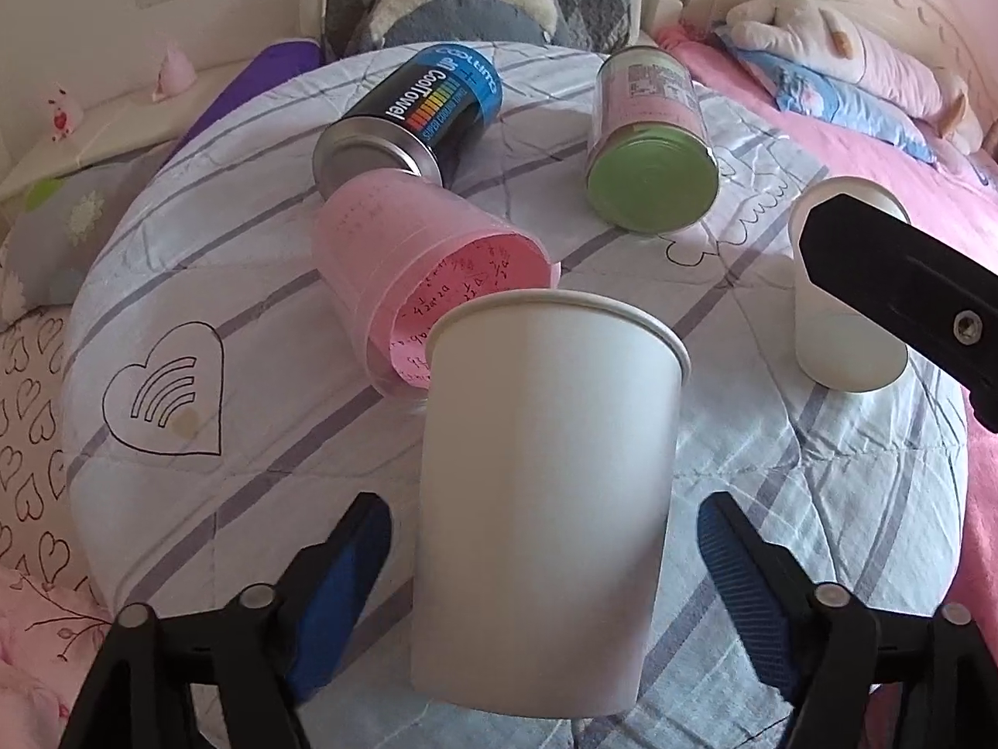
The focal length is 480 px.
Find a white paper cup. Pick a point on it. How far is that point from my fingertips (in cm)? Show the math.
Where the fingertips would meet: at (539, 496), depth ≈ 13.1 cm
White paper cup: at (553, 404), depth ≈ 9.7 cm
Forward = object depth − fingertip depth = 9.7 − 13.1 = -3.4 cm
Right of the fingertips ≈ 0.3 cm
Down from the fingertips ≈ -2.8 cm
Distance = √(forward² + right² + down²) = √((-3.4)² + 0.3² + (-2.8)²) = 4.4 cm
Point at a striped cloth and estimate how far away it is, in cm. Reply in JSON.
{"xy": [204, 275], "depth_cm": 18.1}
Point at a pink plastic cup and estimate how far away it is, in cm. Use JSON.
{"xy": [402, 251], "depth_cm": 12.5}
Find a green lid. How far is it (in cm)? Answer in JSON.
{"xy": [656, 181], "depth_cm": 21.4}
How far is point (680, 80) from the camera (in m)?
0.230
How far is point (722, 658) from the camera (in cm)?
12.3
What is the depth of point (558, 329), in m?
0.102
